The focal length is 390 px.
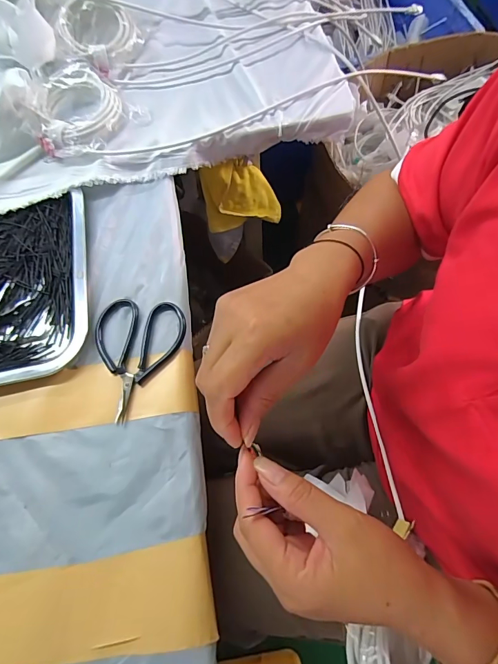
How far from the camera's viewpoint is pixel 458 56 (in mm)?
884

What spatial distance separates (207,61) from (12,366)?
44.3 cm

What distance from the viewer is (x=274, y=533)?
0.243m

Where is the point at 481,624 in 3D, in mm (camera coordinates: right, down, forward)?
(135, 169, 237)

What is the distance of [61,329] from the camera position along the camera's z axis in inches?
15.67

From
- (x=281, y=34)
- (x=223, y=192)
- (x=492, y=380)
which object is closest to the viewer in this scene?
(x=492, y=380)

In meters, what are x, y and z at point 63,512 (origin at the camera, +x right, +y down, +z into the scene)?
(-0.154, 0.149, 0.338)

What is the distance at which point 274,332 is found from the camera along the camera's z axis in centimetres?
23.6

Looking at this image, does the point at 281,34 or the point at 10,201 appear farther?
the point at 281,34

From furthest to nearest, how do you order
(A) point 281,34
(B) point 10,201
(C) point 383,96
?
(C) point 383,96
(A) point 281,34
(B) point 10,201

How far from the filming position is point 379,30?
3.559ft

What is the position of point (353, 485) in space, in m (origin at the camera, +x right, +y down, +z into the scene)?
(0.090, 0.130, 0.343)

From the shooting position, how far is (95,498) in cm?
34.1

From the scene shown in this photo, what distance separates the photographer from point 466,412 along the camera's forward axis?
0.244m

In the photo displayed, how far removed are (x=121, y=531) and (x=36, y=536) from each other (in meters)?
0.068

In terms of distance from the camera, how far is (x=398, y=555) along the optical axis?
0.241 meters

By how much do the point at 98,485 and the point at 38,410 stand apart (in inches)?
3.53

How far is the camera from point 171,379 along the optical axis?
0.372 m

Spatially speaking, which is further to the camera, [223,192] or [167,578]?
[223,192]

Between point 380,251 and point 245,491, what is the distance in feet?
0.839

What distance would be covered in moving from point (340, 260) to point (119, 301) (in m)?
0.229

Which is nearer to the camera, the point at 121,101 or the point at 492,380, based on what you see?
the point at 492,380

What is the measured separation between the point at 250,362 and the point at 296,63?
1.482 feet
